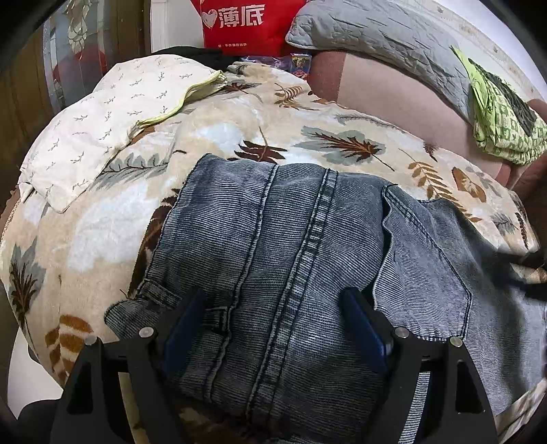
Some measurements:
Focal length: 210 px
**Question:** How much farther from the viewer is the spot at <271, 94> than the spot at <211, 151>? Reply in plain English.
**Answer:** 148 mm farther.

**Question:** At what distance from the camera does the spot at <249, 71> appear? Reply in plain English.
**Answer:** Its depth is about 454 mm.

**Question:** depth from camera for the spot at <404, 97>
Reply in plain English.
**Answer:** 400 mm or so.

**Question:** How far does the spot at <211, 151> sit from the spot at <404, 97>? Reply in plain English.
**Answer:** I get 559 mm.

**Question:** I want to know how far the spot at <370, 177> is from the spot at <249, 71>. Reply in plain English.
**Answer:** Around 526 mm.

